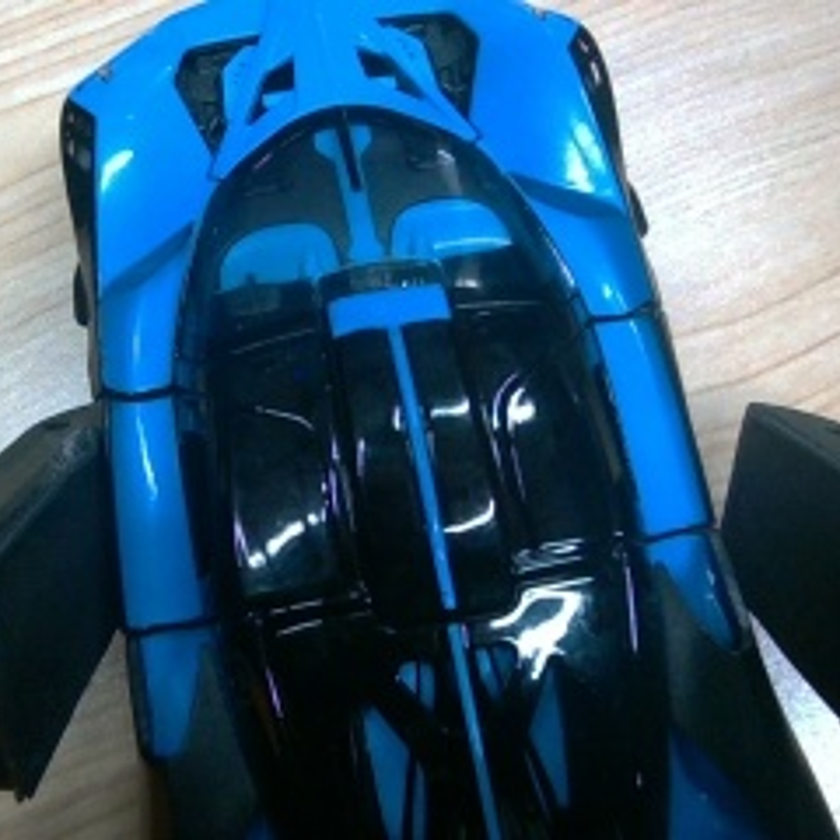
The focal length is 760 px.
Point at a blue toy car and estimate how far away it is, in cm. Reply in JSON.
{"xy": [442, 656], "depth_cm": 7.0}
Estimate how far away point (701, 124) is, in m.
0.118
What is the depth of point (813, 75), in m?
0.120
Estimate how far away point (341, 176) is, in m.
0.083
